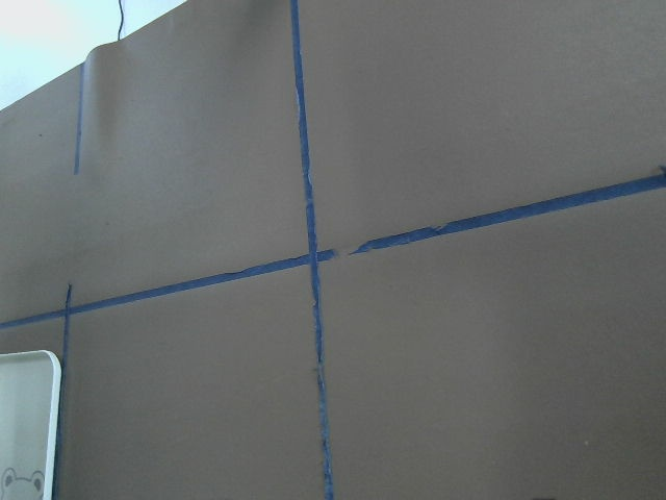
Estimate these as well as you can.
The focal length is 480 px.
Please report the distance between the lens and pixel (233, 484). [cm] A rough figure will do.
I'd estimate 48 cm.
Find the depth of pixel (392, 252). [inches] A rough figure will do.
It's 18 in away.
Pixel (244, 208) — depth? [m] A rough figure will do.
It's roughly 0.54 m from the lens.
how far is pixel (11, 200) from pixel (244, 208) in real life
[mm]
Around 502 mm, point to point.
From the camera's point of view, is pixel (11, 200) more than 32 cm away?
Yes
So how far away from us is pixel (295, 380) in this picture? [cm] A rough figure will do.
Roughly 47 cm from the viewpoint.
